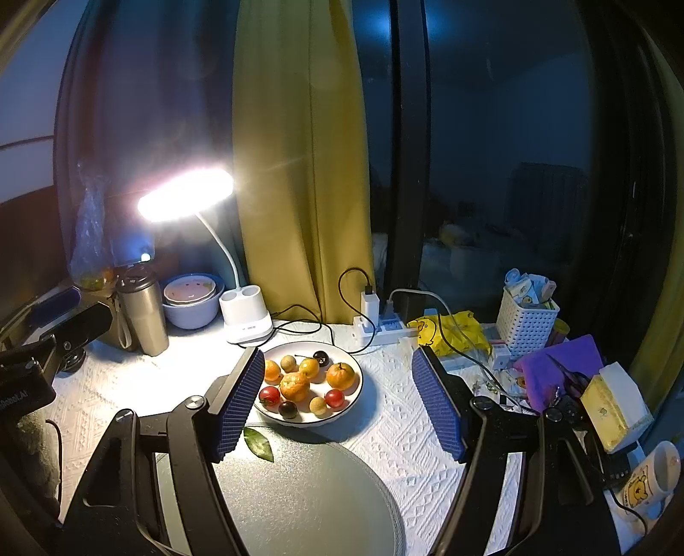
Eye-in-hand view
Which one is more distant from the lens: the spot at pixel (x=429, y=423) or the spot at pixel (x=452, y=214)?
Answer:
Probably the spot at pixel (x=452, y=214).
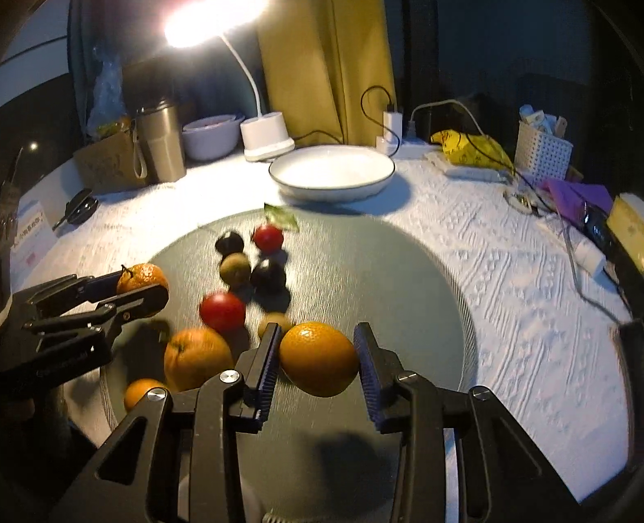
Which one is more distant from the lens: the spot at pixel (x=400, y=53) or the spot at pixel (x=151, y=297)?
Answer:
Probably the spot at pixel (x=400, y=53).
